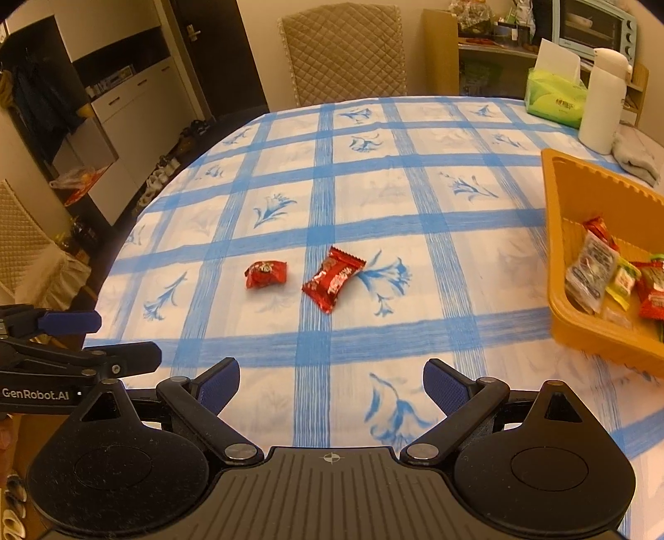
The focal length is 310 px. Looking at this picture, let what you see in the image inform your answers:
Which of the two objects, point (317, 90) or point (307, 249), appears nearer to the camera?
point (307, 249)

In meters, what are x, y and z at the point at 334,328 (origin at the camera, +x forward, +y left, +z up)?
(0.240, -0.002, -0.032)

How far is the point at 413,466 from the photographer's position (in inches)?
2.12

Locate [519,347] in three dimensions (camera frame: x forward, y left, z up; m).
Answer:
(0.200, -0.141, -0.045)

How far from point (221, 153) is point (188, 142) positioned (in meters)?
2.38

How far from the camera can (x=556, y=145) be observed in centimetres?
35.7

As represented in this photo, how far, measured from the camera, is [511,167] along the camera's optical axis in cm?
33.0

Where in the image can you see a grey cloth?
(635, 158)

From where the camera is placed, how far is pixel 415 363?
0.21m

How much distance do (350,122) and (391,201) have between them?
228 mm

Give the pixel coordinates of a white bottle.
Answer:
[602, 102]

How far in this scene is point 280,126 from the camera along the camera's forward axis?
1.633ft

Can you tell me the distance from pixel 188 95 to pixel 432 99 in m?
2.90

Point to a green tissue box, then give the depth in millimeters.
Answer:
(554, 100), 373 millimeters

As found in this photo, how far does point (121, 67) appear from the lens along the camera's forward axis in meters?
1.62

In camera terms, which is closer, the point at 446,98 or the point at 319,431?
the point at 319,431

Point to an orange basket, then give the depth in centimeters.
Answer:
(558, 249), 16.7 centimeters

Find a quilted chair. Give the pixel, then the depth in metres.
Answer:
(345,54), 0.889 metres

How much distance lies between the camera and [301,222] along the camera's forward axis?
321 mm

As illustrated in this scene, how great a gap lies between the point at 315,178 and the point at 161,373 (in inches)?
11.03

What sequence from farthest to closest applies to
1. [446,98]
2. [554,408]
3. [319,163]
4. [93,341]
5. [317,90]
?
[317,90] > [446,98] > [319,163] > [93,341] > [554,408]

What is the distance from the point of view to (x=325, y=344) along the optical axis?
233 millimetres
